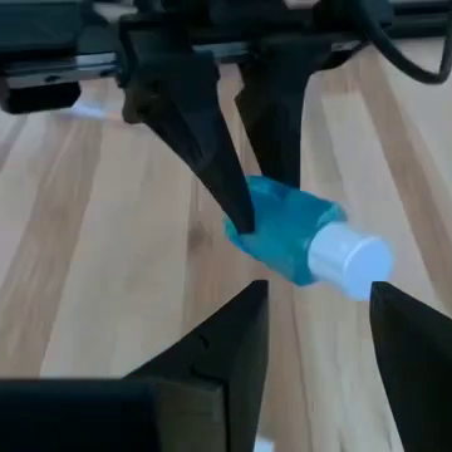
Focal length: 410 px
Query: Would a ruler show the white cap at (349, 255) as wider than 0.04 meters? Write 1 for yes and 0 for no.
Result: 0
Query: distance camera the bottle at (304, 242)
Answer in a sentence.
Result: It's roughly 0.151 meters from the lens.
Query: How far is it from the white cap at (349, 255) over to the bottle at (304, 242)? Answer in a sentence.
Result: It comes to 0.022 meters.
